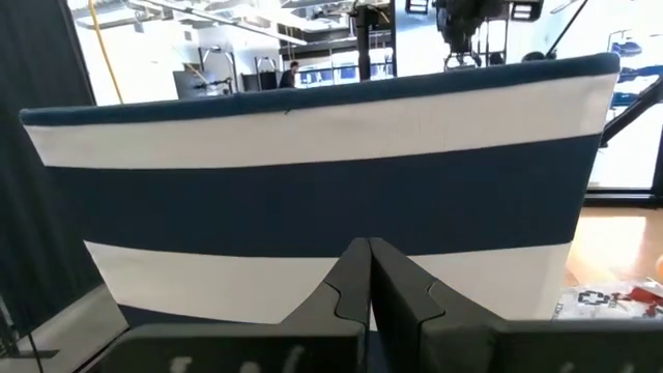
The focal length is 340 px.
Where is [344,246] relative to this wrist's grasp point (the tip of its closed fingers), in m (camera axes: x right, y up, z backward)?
(-0.004, -0.016, -0.101)

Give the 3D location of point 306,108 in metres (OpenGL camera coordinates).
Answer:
(-0.015, 0.042, -0.173)

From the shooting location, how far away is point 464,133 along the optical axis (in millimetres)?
173

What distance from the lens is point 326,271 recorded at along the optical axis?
22.3 centimetres

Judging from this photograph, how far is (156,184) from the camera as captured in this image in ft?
0.722

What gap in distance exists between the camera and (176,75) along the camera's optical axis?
12.508 feet

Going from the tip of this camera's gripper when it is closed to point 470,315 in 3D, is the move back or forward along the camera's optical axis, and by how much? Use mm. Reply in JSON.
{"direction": "back", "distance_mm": 50}

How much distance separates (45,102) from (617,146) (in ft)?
7.250

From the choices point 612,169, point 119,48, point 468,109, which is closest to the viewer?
point 468,109

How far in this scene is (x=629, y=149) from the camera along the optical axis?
63.6 centimetres

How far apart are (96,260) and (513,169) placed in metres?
0.327

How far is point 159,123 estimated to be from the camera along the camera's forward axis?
0.644ft

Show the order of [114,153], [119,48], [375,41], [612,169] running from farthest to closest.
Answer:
1. [119,48]
2. [375,41]
3. [612,169]
4. [114,153]

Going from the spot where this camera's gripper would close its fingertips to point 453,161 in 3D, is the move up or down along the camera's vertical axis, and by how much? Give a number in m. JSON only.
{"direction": "up", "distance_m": 0.035}

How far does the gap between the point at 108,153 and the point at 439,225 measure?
218 millimetres

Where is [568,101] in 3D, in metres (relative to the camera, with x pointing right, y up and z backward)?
(0.118, 0.045, -0.167)

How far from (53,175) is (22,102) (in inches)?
70.68

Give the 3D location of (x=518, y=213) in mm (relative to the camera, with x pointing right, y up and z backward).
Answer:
(105, -13, -190)

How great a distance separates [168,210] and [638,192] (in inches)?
32.01

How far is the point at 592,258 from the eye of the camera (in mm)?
476

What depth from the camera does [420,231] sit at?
0.654ft

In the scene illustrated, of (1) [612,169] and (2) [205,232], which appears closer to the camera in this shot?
(2) [205,232]

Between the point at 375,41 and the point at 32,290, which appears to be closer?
the point at 375,41

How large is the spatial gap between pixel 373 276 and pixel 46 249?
209.6cm

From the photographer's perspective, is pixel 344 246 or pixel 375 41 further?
pixel 375 41

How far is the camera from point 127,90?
3562 millimetres

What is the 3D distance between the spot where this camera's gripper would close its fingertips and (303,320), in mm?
53
